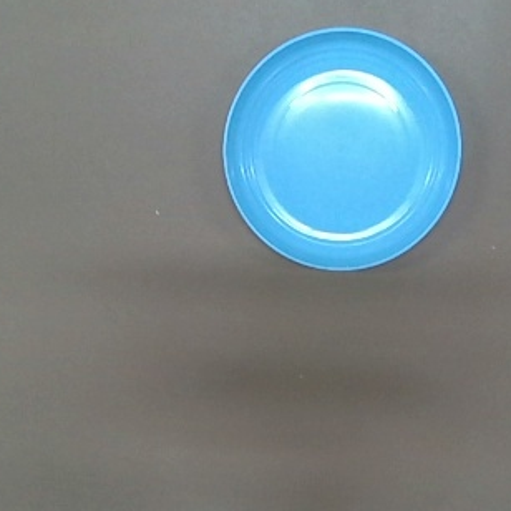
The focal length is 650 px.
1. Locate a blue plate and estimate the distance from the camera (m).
column 342, row 150, 0.551 metres
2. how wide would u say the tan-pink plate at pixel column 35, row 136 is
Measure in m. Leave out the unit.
Not found.
